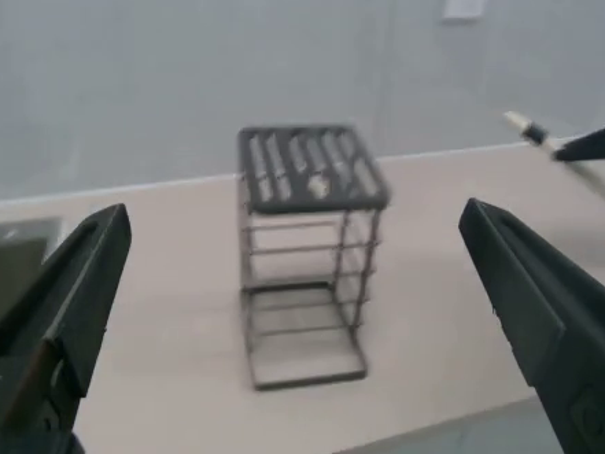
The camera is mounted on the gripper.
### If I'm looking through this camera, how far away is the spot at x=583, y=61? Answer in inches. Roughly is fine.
~40 in.

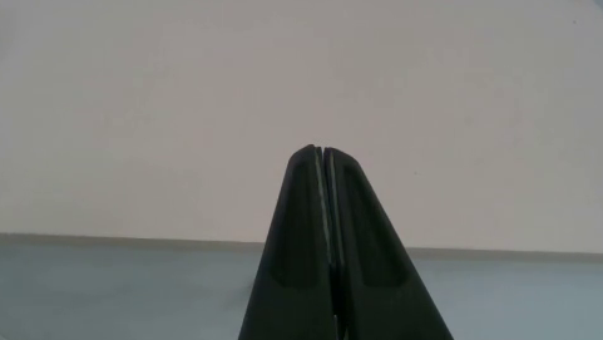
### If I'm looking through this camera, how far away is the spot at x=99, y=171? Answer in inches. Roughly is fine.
~13 in.

